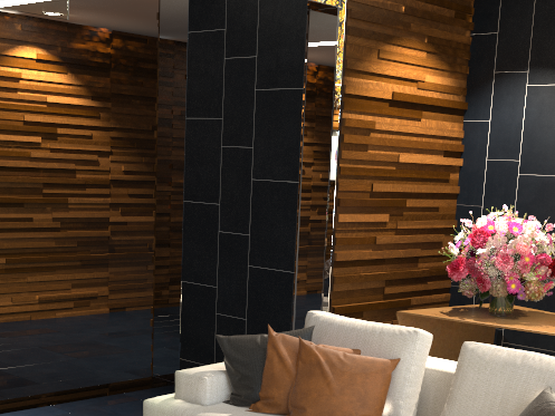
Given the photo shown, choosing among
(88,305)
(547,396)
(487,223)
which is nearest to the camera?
(547,396)

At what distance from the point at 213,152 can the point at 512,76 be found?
201cm

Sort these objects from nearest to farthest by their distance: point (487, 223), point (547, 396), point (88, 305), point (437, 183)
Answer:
point (547, 396) < point (487, 223) < point (437, 183) < point (88, 305)

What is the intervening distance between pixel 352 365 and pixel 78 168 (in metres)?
5.89

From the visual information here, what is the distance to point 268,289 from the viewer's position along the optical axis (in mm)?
6215

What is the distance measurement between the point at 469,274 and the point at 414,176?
886mm

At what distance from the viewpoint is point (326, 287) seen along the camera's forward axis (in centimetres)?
587

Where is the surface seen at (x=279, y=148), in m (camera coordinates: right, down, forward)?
(0.01, -0.35, 6.15)

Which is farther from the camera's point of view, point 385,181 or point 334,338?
point 385,181

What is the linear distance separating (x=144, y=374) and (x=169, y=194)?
1.36m

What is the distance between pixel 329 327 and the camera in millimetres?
4672

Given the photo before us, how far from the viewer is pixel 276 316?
6.17 meters

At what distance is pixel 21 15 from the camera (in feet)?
29.9

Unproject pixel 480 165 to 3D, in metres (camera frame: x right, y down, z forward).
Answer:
(1.37, -0.27, 6.64)

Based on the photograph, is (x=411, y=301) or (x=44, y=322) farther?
(x=44, y=322)

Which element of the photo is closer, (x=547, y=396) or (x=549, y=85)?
(x=547, y=396)

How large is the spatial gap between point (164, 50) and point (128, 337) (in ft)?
9.35

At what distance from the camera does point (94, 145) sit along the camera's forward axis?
32.0ft

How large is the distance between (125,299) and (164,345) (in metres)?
3.27

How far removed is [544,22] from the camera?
20.8 ft

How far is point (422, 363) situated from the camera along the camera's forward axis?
437 centimetres

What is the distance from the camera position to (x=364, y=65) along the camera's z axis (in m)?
5.91

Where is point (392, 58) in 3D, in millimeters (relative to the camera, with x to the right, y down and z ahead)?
(703, -891, 6110)
